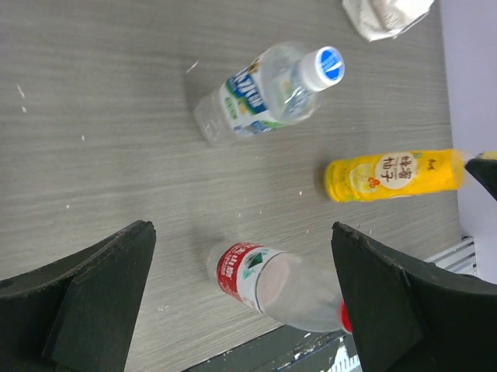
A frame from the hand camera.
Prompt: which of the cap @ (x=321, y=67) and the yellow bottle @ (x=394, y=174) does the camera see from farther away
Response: The yellow bottle is the more distant one.

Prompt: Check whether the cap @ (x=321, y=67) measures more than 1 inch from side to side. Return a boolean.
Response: True

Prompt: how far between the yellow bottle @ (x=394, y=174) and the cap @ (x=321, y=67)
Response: Roughly 22.8 centimetres.

